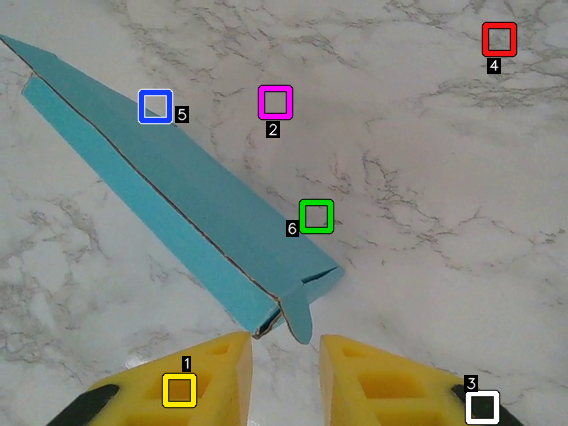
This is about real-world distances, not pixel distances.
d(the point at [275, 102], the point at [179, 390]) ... 0.27m
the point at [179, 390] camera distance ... 0.07m
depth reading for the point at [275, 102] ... 0.31m
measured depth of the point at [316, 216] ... 0.28m
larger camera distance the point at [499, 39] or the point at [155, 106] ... the point at [155, 106]
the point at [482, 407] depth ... 0.06m
